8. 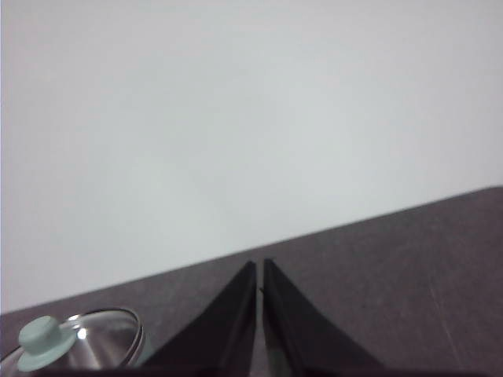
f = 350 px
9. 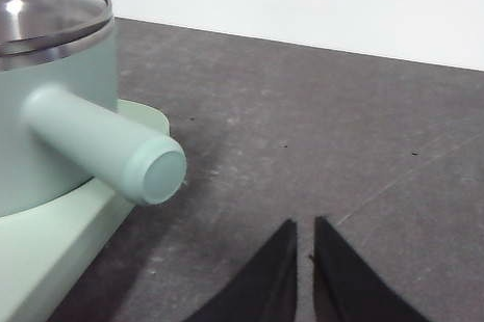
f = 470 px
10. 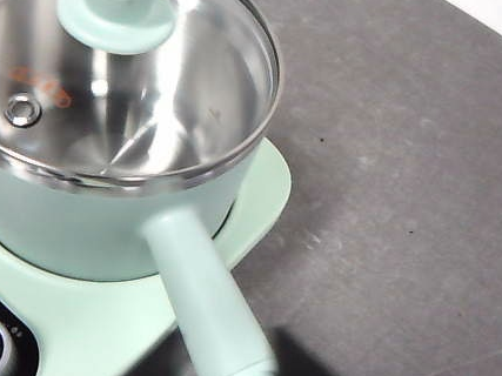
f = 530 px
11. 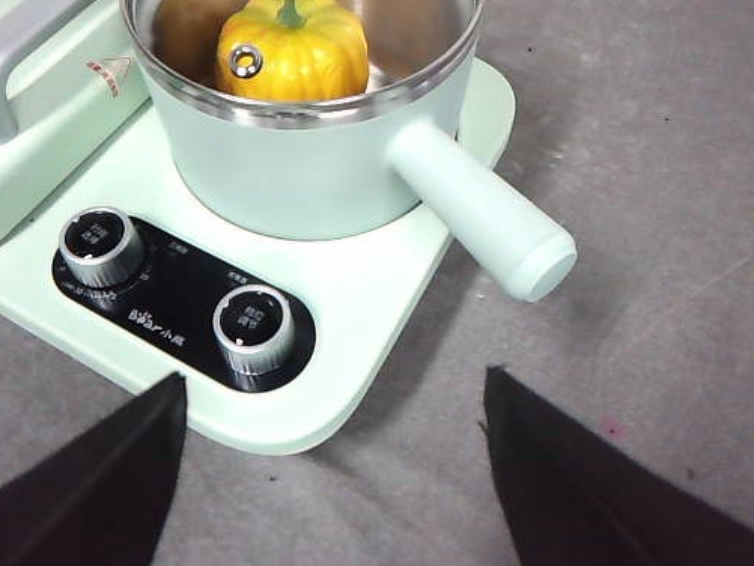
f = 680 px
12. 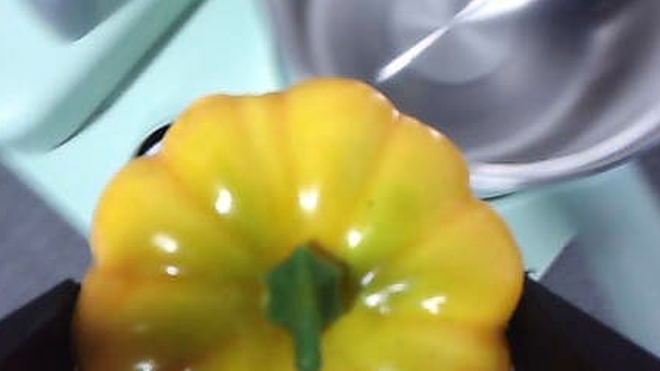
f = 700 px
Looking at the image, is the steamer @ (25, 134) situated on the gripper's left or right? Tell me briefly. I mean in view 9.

Looks like left.

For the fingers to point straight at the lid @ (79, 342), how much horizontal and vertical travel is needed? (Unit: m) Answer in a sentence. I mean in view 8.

Shift it 0.170 meters to the left and 0.187 meters down.

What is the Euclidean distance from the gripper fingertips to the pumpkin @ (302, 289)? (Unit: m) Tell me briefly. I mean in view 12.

0.034 meters, roughly.

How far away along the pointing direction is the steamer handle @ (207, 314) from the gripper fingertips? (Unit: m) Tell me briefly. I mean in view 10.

Approx. 0.077 meters.

